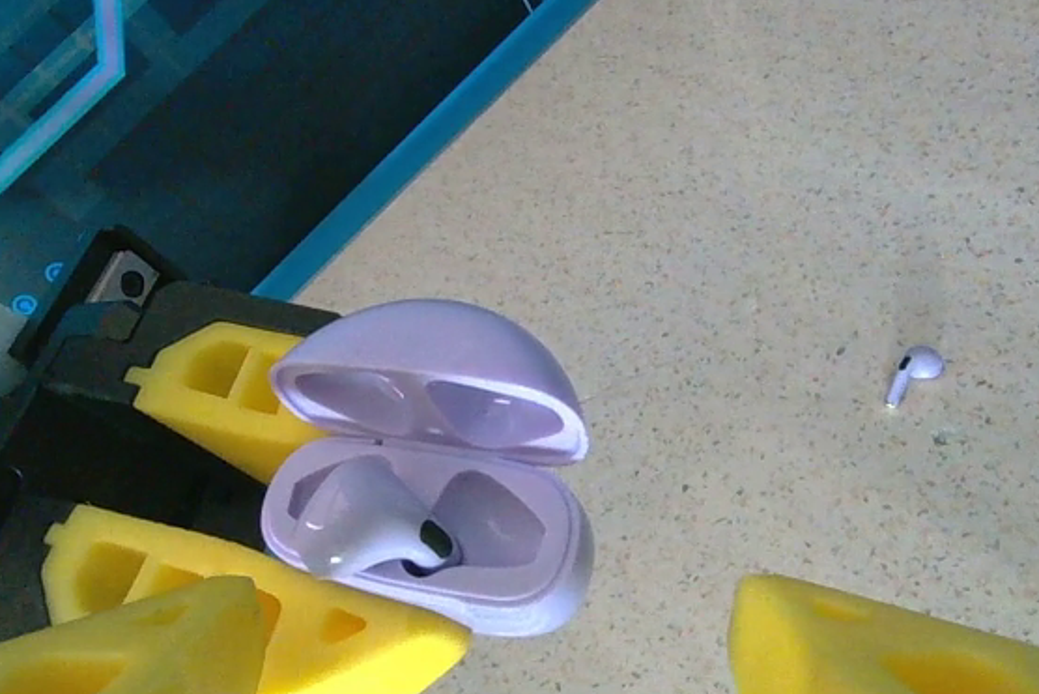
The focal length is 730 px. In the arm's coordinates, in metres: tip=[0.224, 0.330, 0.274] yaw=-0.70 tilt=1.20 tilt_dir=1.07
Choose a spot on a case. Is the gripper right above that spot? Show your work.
Case: at (507, 526)
Spot straight below the gripper: (512, 624)
Gap right in the image ≈ 0.000 m
Gap up in the image ≈ 0.014 m
Image right, in the arm's axes = (cos(yaw), sin(yaw)) = (cos(-0.70), sin(-0.70)) = (0.765, -0.644)
Image up, in the arm's axes = (-sin(yaw), cos(yaw)) = (0.644, 0.765)
Move = gap right × image right + gap up × image up = 0.000 × (0.765, -0.644) + 0.014 × (0.644, 0.765) = (0.009, 0.011) m
New position = tip + move = (0.224, 0.330) + (0.009, 0.011) = (0.233, 0.341) m
Length of the move = √(0.009² + 0.011²) = 0.014 m
Lined up (within 0.02 m)? 0.014 < 0.02, so yes
